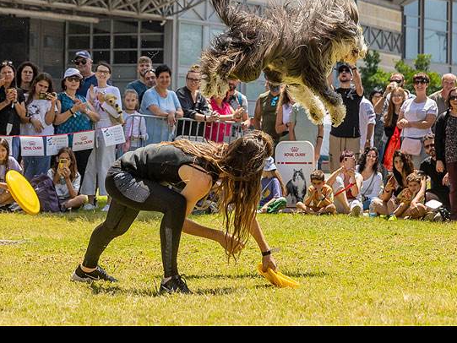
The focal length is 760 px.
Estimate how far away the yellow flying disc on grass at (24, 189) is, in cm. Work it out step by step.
Edge pixels: (7, 172), (37, 213)
Physical span ≈ 42.2 cm
Span in the image = √((37 - 7)² + (213 - 172)²) = 51 px
Distance from the camera = focal length · physical span / span in the image = 760 · 42.2 / 51 = 628.9 cm
